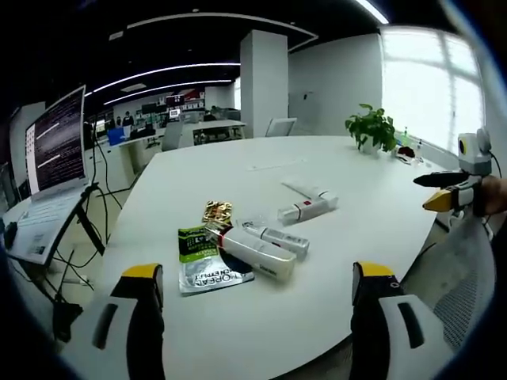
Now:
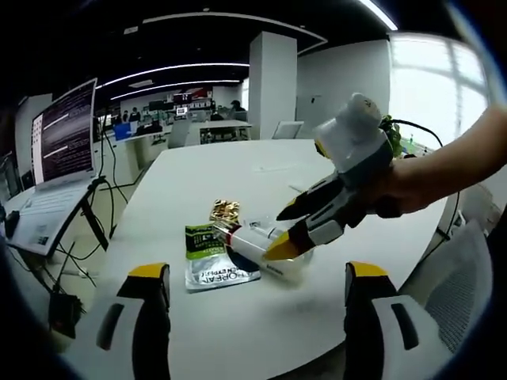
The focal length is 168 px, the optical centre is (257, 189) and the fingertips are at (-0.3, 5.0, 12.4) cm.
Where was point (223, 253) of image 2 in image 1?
[216, 255]
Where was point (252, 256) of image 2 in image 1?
[244, 257]
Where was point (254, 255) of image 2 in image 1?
[247, 256]
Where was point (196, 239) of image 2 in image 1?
[189, 242]
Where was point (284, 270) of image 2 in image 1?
[278, 270]
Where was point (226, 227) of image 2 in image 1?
[218, 229]
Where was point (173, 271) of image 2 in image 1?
[167, 274]
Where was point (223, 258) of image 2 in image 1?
[215, 260]
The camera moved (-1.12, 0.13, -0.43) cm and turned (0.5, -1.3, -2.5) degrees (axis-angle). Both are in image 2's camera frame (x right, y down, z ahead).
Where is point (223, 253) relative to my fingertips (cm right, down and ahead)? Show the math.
Match in image 1: (216, 255)
Lens distortion: small
With the camera's turn undone = (216, 255) rotated by (-0.5, 1.3, 2.5) degrees = (217, 255)
Parallax in x = 217 - 223 = -6 px, too small to triangulate
Depth by eye: about 27.8 cm
Right of the camera: about -5.9 cm
Down from the camera: about 11.4 cm
Offset = (right, down, depth) - fingertips = (-5.9, 11.4, 27.8) - (-0.3, 5.0, 12.4) = (-5.6, 6.4, 15.4) cm
Between the fingers? no
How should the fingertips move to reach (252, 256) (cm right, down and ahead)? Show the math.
Match in image 1: (244, 257)
Lens distortion: small
With the camera's turn undone = (244, 257) rotated by (-0.5, 1.3, 2.5) degrees = (245, 258)
Parallax in x = 245 - 252 = -7 px, too small to triangulate
Depth by eye: about 25.3 cm
Right of the camera: about -0.8 cm
Down from the camera: about 10.8 cm
Offset = (right, down, depth) - fingertips = (-0.8, 10.8, 25.3) - (-0.3, 5.0, 12.4) = (-0.5, 5.8, 12.9) cm
Between the fingers? no
